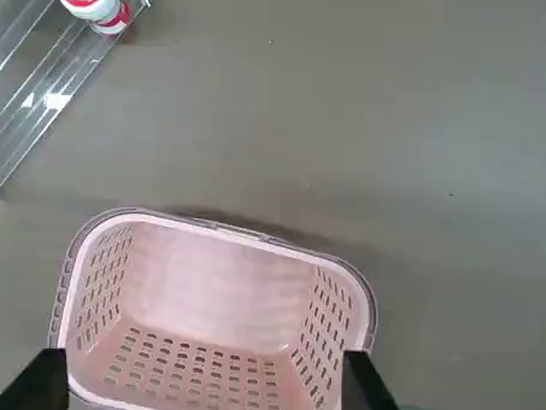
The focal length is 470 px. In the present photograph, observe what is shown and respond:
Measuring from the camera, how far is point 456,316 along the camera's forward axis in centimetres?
64.5

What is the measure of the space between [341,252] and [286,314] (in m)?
0.108

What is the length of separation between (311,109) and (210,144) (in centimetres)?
13.6

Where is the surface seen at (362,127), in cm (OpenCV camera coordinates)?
(11.2, -9.9, 60.7)

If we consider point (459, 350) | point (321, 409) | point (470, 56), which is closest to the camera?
point (321, 409)

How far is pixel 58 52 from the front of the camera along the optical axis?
558 millimetres

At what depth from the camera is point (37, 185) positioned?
0.578m

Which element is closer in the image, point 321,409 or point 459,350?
point 321,409

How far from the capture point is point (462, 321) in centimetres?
64.6

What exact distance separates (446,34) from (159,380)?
1.761 feet

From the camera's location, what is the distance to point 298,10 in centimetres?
58.5

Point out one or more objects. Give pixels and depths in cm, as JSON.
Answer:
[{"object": "basket", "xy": [212, 326], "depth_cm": 60.6}]

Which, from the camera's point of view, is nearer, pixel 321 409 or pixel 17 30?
pixel 321 409

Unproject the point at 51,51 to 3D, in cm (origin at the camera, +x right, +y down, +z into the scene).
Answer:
(-27.5, -19.1, 55.7)

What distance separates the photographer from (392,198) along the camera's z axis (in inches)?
24.42

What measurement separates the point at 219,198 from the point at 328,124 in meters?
0.167

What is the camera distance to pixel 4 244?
1.907 feet

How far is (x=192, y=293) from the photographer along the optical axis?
600 millimetres
